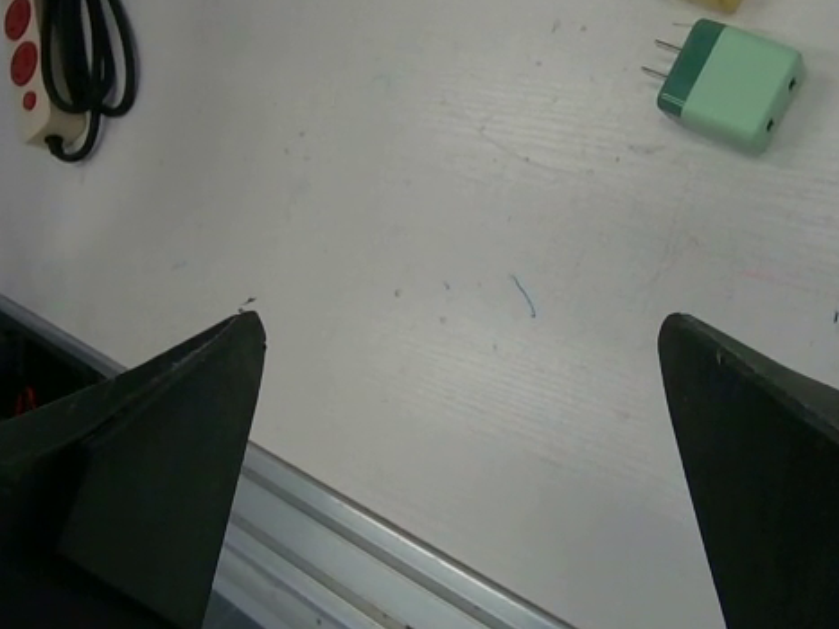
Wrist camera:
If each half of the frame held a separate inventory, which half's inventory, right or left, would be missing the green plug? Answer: Left.
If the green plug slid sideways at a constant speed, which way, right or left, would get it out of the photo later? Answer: Left.
